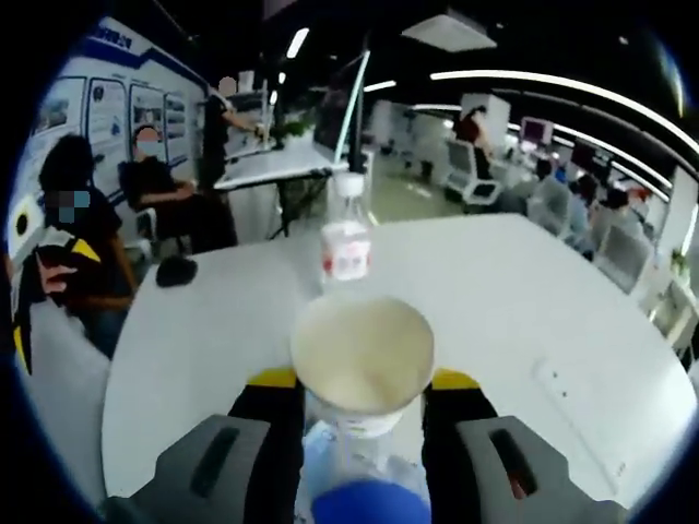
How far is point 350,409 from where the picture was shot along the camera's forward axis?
0.074 m

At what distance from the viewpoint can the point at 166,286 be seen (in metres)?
0.318

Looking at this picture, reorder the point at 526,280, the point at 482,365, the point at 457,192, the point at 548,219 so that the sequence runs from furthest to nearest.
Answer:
the point at 457,192 → the point at 548,219 → the point at 526,280 → the point at 482,365

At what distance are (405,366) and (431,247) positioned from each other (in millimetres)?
423

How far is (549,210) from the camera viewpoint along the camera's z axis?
1.531 m

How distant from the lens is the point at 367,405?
0.247ft

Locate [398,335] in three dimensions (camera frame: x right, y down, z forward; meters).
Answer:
(0.017, 0.032, 0.101)

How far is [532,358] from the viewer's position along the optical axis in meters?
0.243

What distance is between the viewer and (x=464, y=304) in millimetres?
339

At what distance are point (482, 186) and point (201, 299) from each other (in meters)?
2.227

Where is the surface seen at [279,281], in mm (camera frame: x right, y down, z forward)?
(-133, 25, 362)

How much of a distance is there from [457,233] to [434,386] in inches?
20.87

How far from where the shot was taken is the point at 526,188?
6.912ft

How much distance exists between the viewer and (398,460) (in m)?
0.147

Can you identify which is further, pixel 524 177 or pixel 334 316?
pixel 524 177

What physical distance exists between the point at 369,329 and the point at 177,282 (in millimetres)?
400

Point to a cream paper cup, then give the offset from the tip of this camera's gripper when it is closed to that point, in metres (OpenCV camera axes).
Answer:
(362,360), offset (-0.011, -0.015, -0.036)

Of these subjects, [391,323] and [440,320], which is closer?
[391,323]
